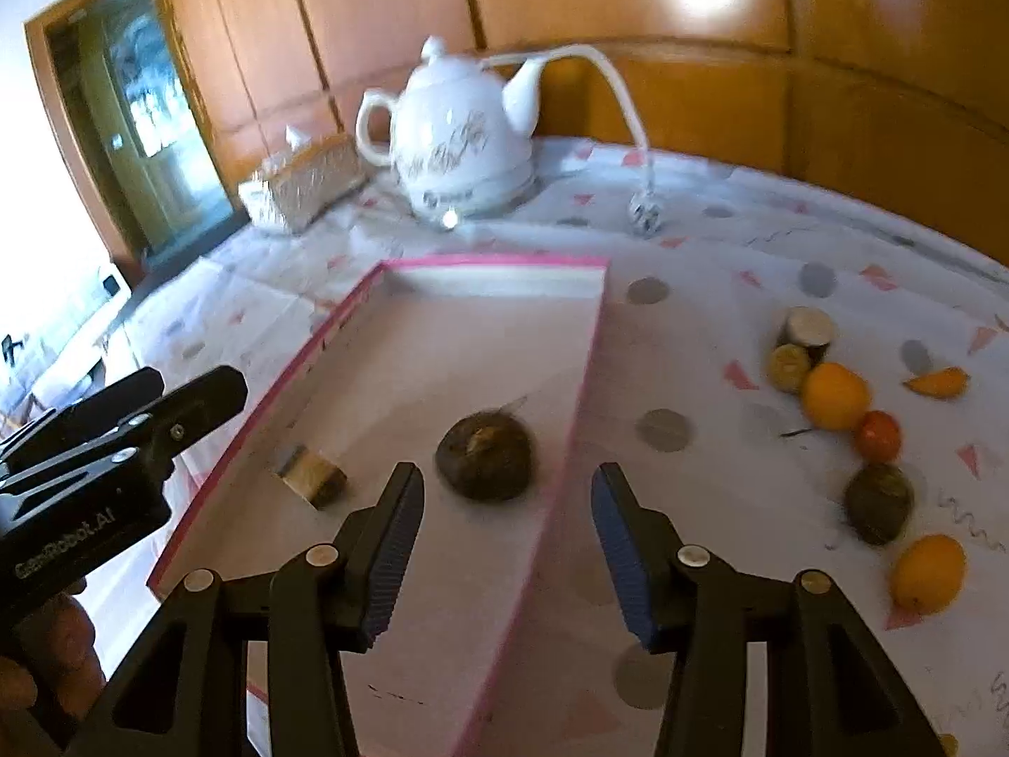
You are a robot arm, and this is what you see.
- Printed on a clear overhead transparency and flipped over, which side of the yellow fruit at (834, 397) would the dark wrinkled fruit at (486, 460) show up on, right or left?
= right
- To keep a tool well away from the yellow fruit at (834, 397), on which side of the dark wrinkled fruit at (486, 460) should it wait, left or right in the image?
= left
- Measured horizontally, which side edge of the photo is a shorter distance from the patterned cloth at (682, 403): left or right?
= right
